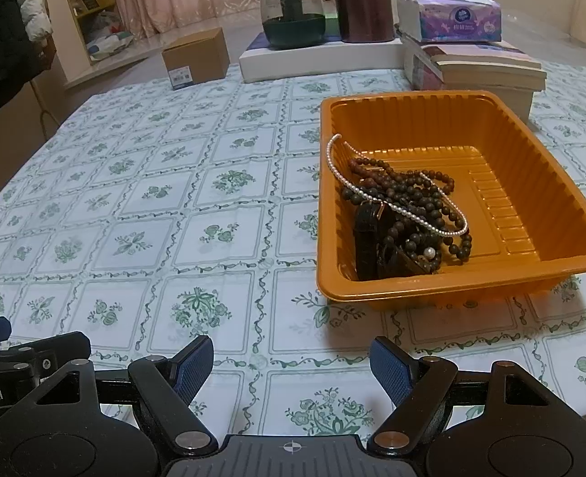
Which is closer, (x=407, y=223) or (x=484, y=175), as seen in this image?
(x=407, y=223)

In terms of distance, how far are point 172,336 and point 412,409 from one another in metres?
0.219

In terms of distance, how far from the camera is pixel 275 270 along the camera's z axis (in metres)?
0.272

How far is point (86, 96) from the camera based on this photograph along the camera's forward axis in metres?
1.476

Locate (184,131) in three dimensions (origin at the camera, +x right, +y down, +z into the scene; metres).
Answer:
(-0.169, -0.170, 0.497)

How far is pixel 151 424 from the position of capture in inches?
2.42

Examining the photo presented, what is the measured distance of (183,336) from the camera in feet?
0.794

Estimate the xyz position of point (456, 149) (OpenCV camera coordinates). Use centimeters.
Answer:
(19.0, -10.6, 35.5)

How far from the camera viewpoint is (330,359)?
21.4 cm

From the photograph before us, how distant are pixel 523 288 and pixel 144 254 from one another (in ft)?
1.095

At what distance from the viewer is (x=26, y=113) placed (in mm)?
1193

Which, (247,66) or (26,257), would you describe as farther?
(247,66)

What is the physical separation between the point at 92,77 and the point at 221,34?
1205mm

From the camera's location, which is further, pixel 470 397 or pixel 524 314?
pixel 524 314

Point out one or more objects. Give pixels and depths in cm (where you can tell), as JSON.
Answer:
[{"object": "cardboard box", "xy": [195, 59], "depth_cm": 63.8}, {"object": "orange plastic tray", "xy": [564, 201], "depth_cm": 20.0}, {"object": "white pearl necklace", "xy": [403, 211]}, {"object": "dark watch-like strap", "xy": [367, 241], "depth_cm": 21.1}, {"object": "tissue pack", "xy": [449, 19], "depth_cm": 35.0}, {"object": "green-based glass pot", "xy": [293, 9]}]

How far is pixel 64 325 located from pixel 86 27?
2.198 meters

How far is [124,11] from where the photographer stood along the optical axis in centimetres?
170.6

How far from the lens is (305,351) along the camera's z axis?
220 mm
